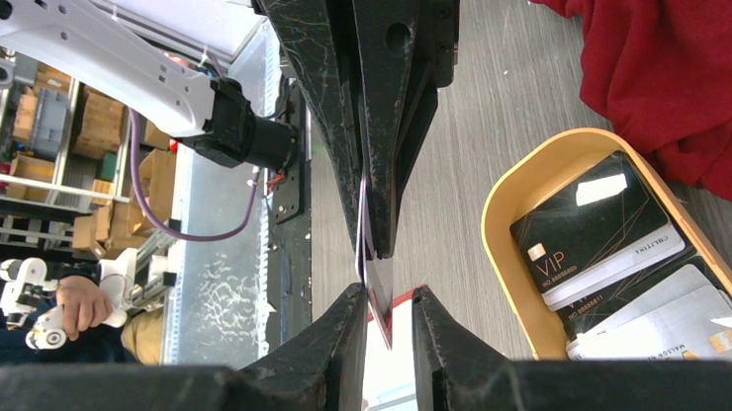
In a left-right flipped copy of this image, is the gripper to the left or right of the black VIP card at (601, 212)?
right

Would it be wrong to say the gripper is to the right of the black VIP card at (601, 212) in the wrist camera image?
yes

Sorting detections by x ascending, would the red cloth at (703, 68) come after or before an object sitting exactly at the image centre?
after

